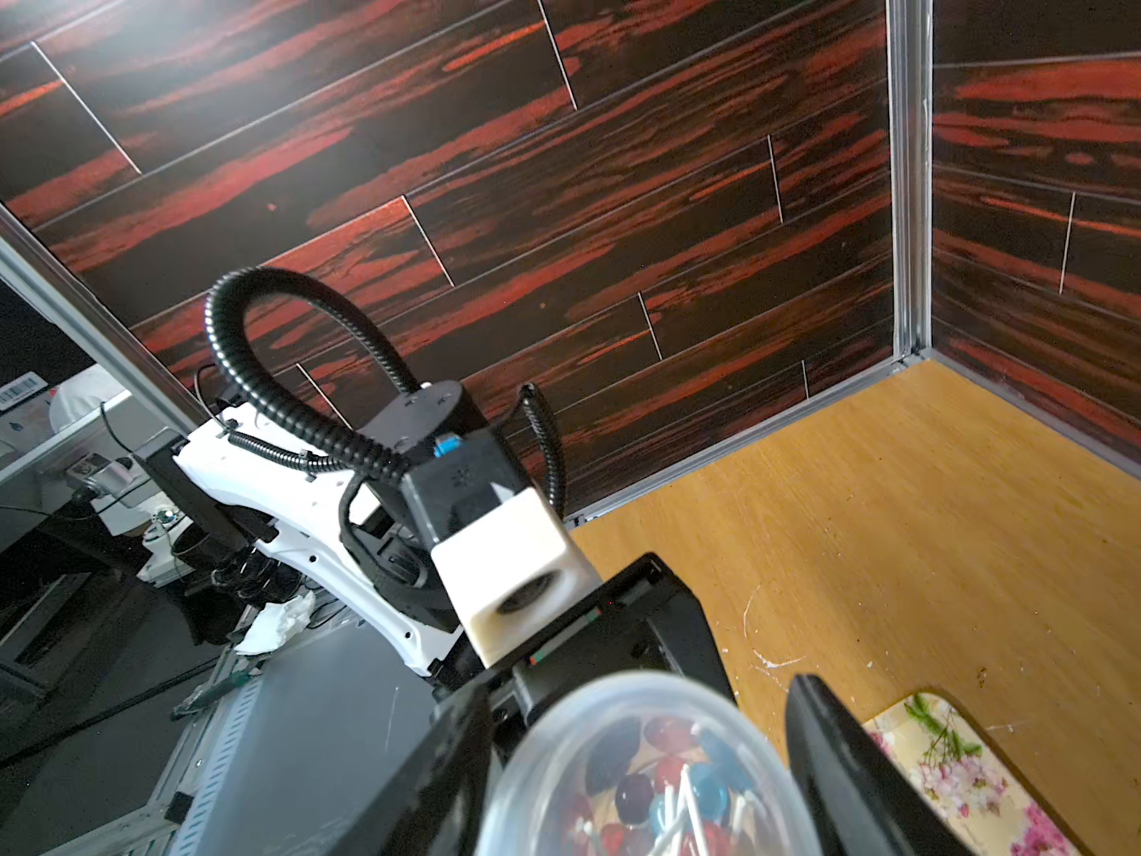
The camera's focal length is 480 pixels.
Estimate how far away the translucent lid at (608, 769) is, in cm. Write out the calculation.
Physical size ~ 5.1 cm
Endpoints: (505, 769), (786, 769)
Size in pixels = 786 - 505 = 281 px
Depth = focal length * physical size / size in pixels = 480 * 5.1 / 281 = 8.7 cm
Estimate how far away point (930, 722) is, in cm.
43.0
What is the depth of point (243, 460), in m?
0.36
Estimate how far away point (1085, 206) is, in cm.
48.7
